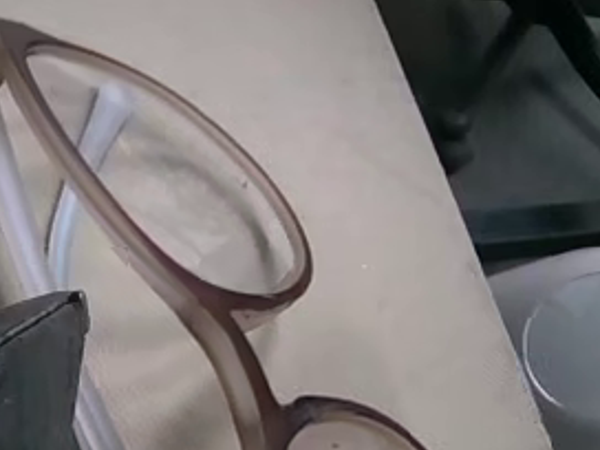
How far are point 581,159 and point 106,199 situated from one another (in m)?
1.16

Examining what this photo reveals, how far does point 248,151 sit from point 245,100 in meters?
0.01

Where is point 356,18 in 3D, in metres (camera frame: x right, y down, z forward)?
(0.011, -0.041, 0.172)

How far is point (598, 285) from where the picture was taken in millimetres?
293

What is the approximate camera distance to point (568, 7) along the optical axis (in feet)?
3.94

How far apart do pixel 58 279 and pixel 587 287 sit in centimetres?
21.4

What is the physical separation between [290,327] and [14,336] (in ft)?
0.16

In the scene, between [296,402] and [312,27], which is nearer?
[296,402]

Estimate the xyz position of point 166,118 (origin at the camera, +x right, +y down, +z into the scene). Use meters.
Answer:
(-0.022, -0.018, 0.143)

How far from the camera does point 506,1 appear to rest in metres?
1.21

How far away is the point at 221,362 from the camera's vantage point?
0.11 meters

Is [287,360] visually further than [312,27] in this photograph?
No

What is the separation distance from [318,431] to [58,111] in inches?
2.50

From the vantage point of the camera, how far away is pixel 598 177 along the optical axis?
1192 mm

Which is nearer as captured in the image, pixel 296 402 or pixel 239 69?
pixel 296 402

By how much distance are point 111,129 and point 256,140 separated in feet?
0.08

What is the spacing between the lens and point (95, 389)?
0.379ft

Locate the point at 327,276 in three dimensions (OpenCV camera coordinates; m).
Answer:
(0.004, 0.008, 0.134)

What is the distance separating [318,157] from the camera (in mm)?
149

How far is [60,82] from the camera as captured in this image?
0.444 feet

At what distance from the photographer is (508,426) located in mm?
127
